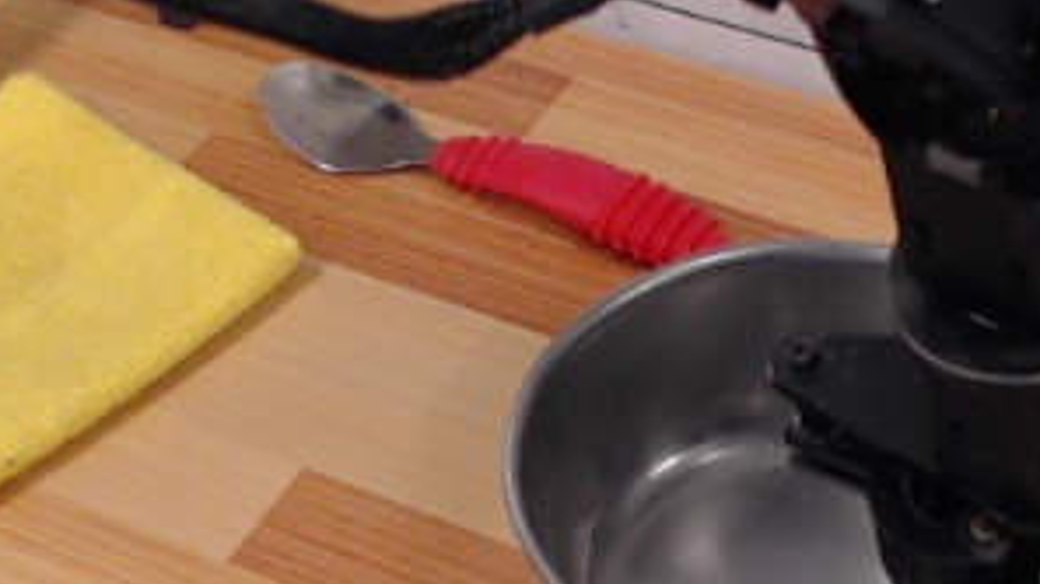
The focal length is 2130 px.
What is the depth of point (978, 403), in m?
0.32
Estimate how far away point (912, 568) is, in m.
0.36
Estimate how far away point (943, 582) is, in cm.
36.5
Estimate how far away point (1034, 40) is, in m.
0.24
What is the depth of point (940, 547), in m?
0.36
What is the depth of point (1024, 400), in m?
0.30
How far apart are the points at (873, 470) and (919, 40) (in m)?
0.15
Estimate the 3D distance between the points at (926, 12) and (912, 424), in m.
0.13
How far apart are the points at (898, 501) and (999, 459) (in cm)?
3.5
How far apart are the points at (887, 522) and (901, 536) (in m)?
0.003
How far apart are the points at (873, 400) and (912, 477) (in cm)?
1.6
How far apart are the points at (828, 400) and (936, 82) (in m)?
0.11
